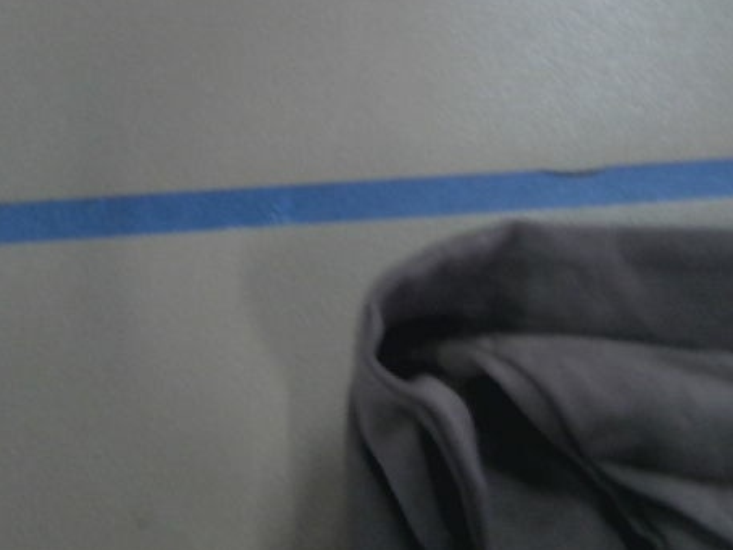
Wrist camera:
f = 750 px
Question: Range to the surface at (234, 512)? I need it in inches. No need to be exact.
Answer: 6 inches

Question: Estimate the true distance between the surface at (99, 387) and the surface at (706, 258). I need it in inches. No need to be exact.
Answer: 6 inches

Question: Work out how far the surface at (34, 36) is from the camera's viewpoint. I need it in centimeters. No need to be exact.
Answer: 19 centimeters

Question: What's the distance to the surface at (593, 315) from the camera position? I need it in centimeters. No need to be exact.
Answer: 17 centimeters

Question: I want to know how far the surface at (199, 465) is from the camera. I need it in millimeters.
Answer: 165 millimeters

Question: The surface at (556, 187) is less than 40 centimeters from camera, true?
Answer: Yes

